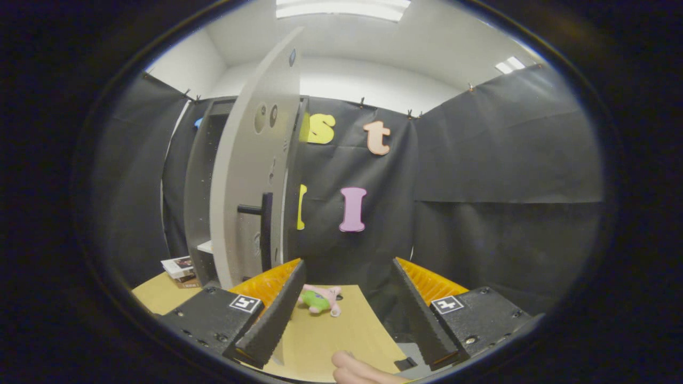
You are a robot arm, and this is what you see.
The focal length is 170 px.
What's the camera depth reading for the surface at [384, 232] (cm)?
112.8 cm
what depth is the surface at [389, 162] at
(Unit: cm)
114.5 cm
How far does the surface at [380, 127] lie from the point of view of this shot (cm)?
114.6 cm
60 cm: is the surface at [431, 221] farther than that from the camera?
yes
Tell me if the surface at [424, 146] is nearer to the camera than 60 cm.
no
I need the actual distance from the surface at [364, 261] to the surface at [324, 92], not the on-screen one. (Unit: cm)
151.8 cm
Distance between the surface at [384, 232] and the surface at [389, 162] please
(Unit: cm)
54.6 cm
